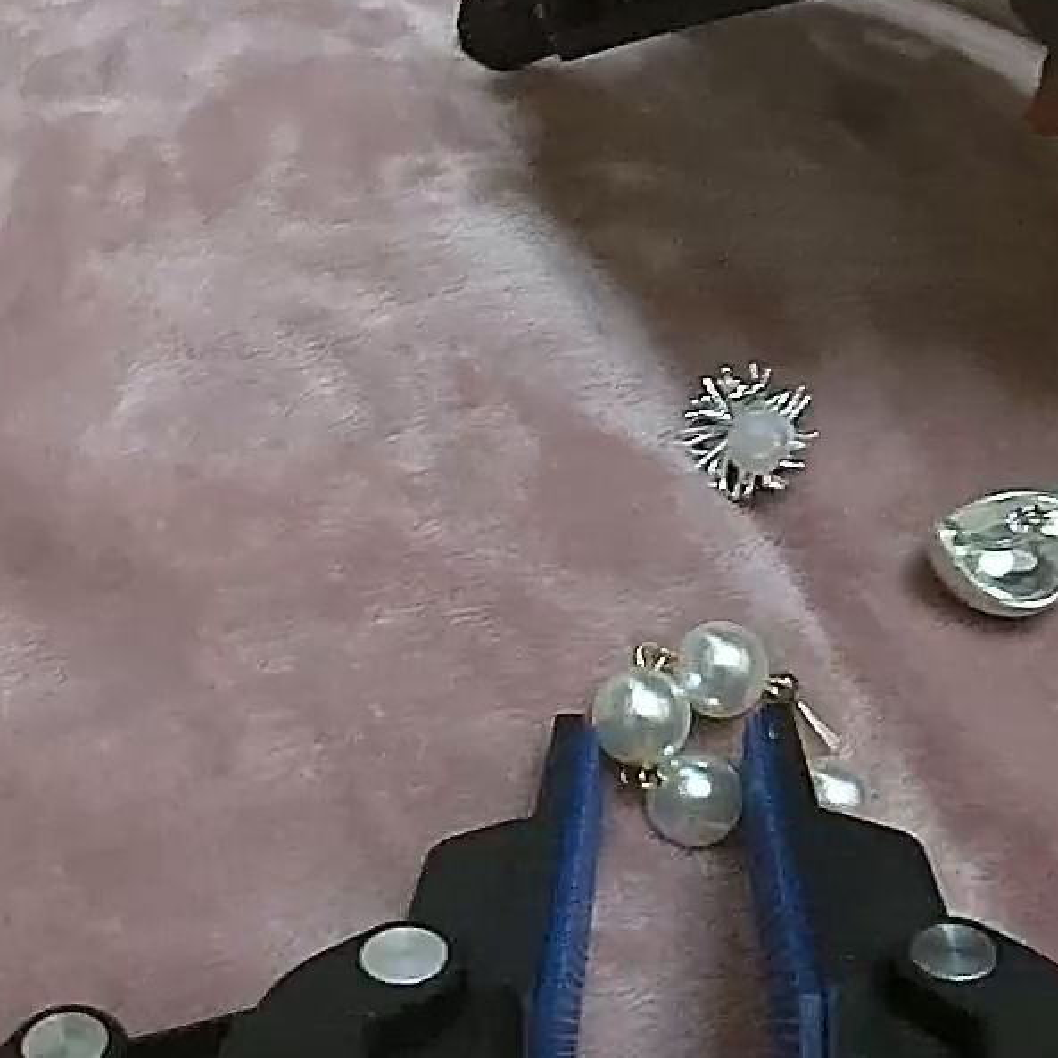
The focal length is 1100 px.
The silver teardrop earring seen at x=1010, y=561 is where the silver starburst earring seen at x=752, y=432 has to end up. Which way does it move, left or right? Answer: right
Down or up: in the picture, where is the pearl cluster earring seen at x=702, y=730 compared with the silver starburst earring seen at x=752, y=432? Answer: down
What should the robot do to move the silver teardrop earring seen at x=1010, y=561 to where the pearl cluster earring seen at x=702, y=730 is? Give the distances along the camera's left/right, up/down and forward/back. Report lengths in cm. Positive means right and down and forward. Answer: [-4.4, 1.7, -2.4]
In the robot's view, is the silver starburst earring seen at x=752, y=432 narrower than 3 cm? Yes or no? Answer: yes
